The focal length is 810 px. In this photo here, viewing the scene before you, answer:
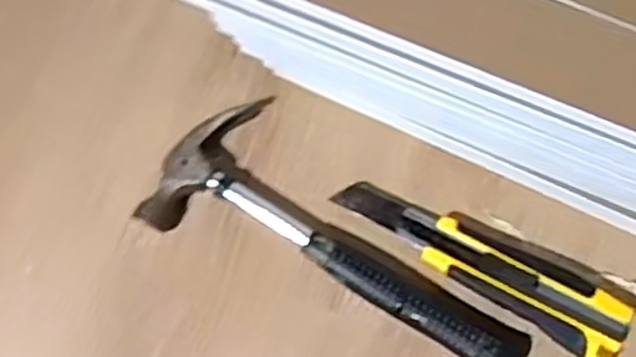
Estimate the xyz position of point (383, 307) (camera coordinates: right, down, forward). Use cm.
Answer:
(3.7, 7.3, 45.0)

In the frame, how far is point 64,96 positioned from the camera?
1.617 ft

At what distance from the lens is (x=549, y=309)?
443 millimetres

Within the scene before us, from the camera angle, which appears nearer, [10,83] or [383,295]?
[383,295]

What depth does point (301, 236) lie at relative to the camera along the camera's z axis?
46.1cm

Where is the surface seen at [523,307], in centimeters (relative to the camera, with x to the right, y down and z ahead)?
(11.5, 7.3, 44.7)

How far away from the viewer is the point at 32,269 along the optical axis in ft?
1.544

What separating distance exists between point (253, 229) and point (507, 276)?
148mm

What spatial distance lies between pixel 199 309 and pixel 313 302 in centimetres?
6.4

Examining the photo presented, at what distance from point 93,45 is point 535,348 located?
0.320m

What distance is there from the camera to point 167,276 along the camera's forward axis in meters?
0.466

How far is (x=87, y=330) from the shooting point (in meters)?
0.462

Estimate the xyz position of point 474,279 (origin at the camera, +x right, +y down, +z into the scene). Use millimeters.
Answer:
(89, 57, 451)

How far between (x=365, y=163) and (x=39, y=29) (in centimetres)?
21.7

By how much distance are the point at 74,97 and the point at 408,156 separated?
203mm

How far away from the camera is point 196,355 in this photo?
1.502ft

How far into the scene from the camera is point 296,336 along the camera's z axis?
0.459m

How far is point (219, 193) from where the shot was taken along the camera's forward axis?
18.43 inches

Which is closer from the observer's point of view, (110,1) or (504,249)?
(504,249)

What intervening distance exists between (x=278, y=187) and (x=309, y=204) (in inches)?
0.85
